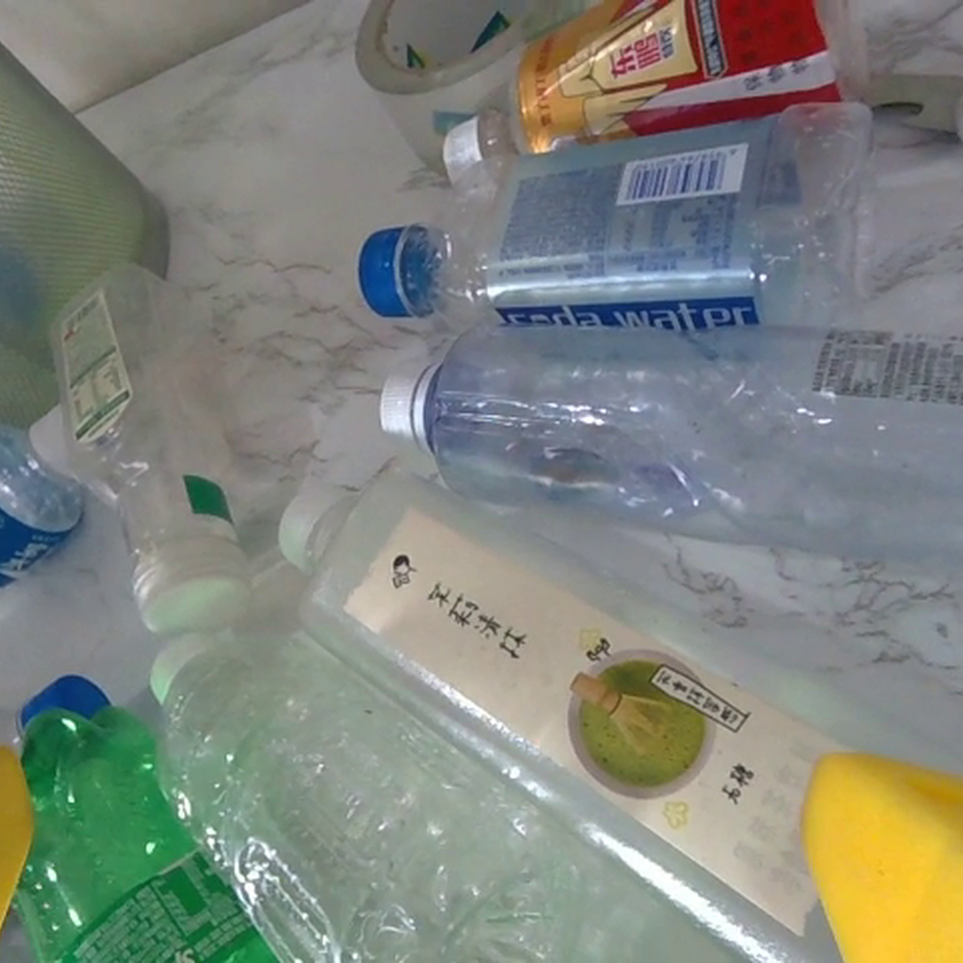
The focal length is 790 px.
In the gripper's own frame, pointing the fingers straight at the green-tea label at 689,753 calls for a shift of 5.3 centimetres right and 4.0 centimetres down.
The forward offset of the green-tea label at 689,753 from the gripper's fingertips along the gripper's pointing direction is 4.9 centimetres.
